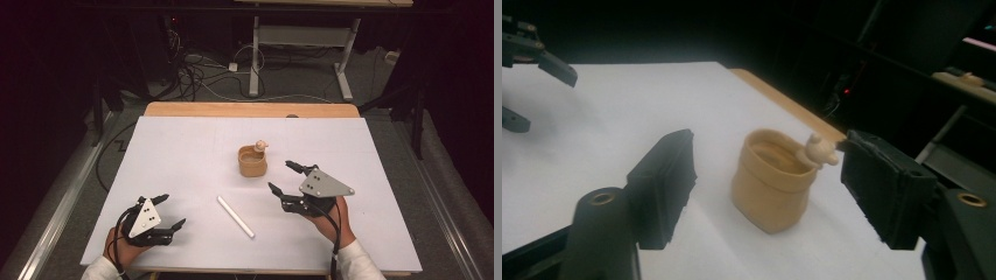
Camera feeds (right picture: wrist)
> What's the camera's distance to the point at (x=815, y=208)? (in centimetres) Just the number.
31
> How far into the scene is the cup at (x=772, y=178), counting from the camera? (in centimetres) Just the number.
22
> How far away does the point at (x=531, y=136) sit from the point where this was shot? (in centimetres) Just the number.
28
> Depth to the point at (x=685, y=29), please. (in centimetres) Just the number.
87
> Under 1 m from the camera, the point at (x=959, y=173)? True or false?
False
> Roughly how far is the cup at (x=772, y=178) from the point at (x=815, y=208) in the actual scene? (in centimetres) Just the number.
11
